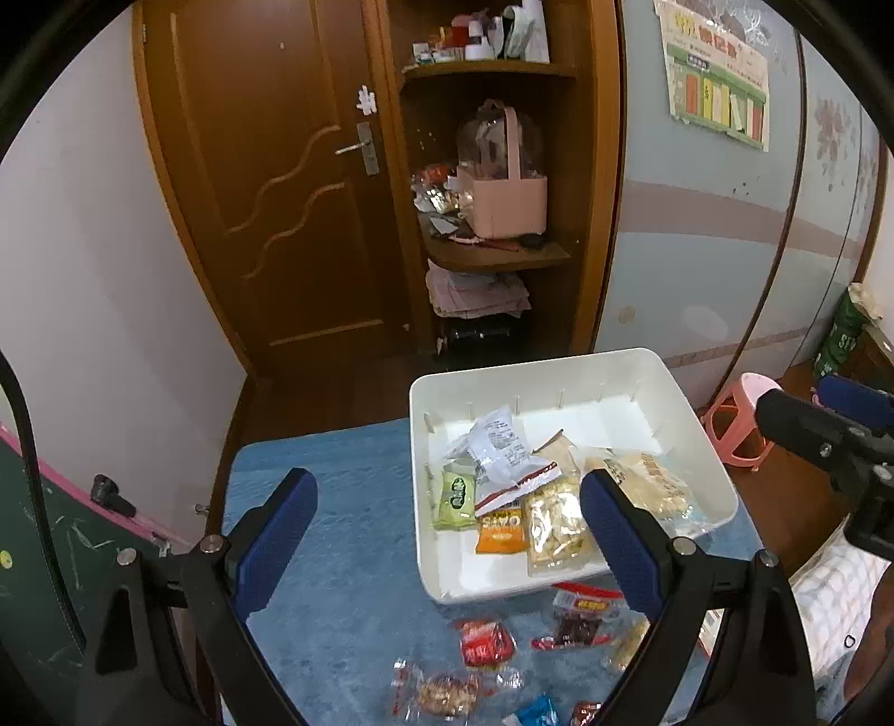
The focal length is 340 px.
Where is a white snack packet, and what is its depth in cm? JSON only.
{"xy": [510, 472], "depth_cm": 31.9}
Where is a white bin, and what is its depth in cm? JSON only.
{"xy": [619, 399], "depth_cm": 44.1}
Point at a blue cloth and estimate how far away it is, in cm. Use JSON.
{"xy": [349, 609], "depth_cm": 28.9}
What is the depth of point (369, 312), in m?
1.388
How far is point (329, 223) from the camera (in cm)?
109.4
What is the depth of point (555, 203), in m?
0.667
